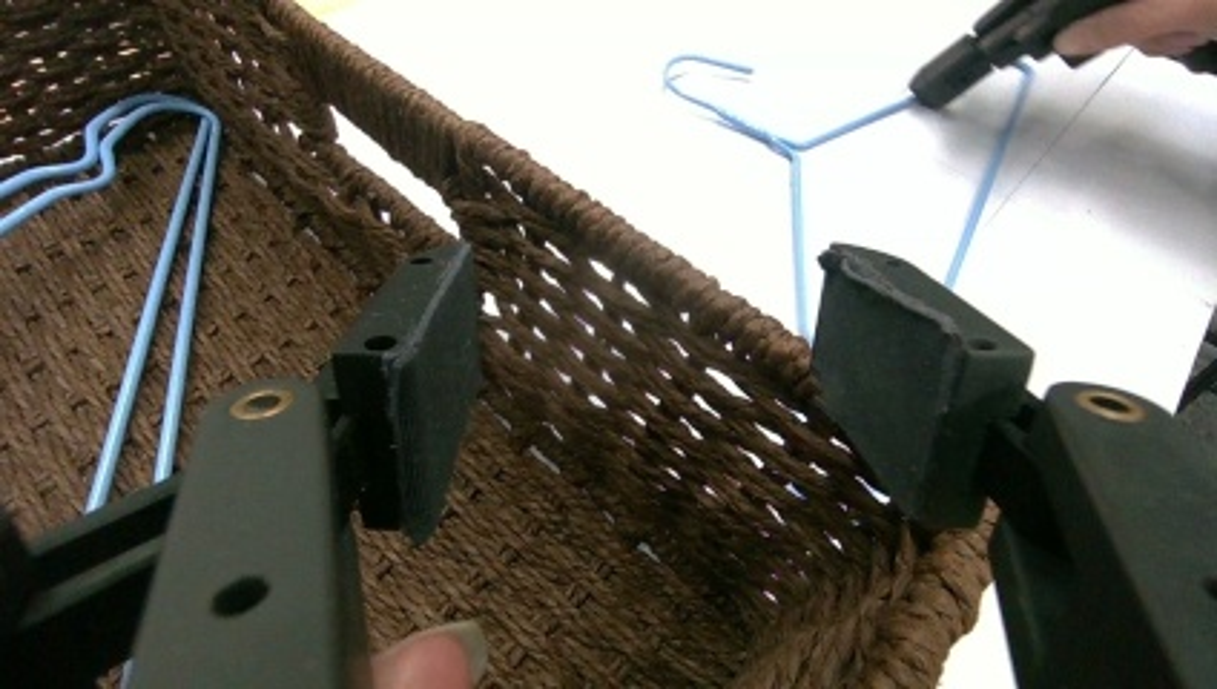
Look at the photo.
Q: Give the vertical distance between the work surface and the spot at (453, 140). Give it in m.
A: 0.11
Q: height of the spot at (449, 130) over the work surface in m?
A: 0.11
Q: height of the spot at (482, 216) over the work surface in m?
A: 0.09
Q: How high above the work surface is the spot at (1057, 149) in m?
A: 0.00
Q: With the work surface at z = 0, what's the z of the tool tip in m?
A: 0.13
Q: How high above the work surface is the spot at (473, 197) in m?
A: 0.09
